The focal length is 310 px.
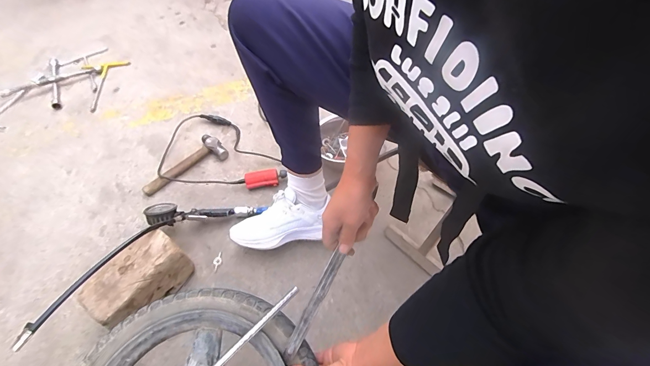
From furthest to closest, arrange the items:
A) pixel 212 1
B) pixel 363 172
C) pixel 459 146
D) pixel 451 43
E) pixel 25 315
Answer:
pixel 212 1 > pixel 25 315 > pixel 363 172 > pixel 459 146 > pixel 451 43

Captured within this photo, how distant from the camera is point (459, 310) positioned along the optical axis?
32.1 centimetres

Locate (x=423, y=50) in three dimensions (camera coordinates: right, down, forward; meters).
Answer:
(0.064, -0.087, 0.205)

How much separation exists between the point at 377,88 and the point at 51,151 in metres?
1.087

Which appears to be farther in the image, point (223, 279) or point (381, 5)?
point (223, 279)

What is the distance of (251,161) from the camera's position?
0.934 meters

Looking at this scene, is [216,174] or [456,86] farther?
[216,174]

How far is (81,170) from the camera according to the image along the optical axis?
93.1cm

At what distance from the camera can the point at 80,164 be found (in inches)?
37.24

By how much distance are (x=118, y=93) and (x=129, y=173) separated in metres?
0.439

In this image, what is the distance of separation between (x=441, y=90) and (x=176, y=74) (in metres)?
1.255

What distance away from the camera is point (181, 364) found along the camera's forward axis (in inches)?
24.64

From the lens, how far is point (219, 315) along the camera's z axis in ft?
1.531

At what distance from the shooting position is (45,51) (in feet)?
4.388

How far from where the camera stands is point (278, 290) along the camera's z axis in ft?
2.270

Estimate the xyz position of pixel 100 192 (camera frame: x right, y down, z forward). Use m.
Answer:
(-0.627, 0.027, 0.873)

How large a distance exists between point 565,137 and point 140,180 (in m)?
0.986

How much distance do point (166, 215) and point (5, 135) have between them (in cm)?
77.3

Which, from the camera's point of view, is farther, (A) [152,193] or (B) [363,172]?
(A) [152,193]

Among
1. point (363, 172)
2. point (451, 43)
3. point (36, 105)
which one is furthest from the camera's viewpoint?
point (36, 105)

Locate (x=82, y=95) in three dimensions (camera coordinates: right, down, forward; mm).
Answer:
(-880, -316, 1135)

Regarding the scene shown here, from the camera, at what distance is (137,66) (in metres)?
1.250

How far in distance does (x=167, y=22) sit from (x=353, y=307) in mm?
1513
